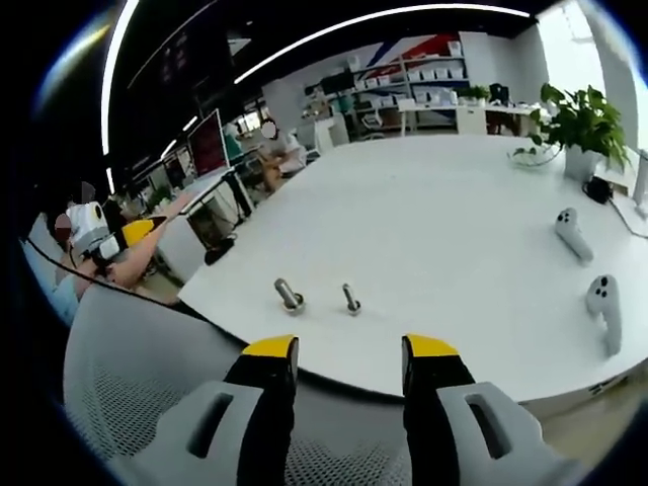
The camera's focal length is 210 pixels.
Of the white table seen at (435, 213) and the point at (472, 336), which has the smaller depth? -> Comparing how far the white table seen at (435, 213) and the point at (472, 336) are from the camera, the nearer is the point at (472, 336).
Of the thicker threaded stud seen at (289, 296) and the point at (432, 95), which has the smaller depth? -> Comparing how far the thicker threaded stud seen at (289, 296) and the point at (432, 95) are from the camera, the nearer is the thicker threaded stud seen at (289, 296).
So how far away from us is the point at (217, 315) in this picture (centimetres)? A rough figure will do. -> Seen from the camera, the point at (217, 315) lies at a depth of 38 centimetres.
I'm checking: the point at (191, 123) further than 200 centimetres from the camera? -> Yes
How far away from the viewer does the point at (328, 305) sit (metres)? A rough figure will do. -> From the viewpoint of this photo, the point at (328, 305) is 0.34 metres away.
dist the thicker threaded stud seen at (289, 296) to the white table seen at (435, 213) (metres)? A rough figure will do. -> A string stretched from the thicker threaded stud seen at (289, 296) to the white table seen at (435, 213) would measure 0.35 metres.
